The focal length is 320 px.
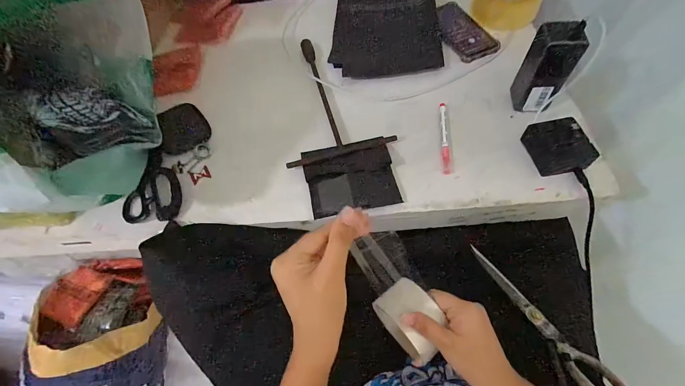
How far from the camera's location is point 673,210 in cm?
50.2

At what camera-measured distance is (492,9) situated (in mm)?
642

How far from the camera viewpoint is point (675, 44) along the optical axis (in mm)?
515

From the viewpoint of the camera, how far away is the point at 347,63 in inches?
24.23

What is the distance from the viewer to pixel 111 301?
742 millimetres

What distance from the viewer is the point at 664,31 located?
0.535 m

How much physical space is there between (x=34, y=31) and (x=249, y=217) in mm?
410

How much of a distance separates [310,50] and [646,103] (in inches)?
24.32

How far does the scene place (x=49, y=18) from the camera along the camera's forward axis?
477 mm

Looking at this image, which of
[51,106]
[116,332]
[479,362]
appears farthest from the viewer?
[116,332]

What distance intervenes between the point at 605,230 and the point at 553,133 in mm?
323

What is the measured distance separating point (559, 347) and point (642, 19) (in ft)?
1.974

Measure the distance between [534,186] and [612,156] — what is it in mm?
307

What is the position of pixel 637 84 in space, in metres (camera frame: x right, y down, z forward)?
(0.538, -0.197, 0.581)

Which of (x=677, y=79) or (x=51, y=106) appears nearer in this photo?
(x=51, y=106)

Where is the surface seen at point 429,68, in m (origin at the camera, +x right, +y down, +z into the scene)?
(0.163, -0.234, 0.599)

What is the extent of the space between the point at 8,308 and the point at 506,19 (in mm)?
1452

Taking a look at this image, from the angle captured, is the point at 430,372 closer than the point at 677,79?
Yes

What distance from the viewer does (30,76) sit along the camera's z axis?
1.457 feet

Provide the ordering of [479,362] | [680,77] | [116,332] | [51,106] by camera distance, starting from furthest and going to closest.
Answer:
[116,332] → [680,77] → [51,106] → [479,362]

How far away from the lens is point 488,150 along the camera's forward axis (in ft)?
1.660

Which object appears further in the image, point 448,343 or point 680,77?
point 680,77

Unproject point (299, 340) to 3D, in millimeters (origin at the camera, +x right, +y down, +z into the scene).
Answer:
(-35, 120, 260)
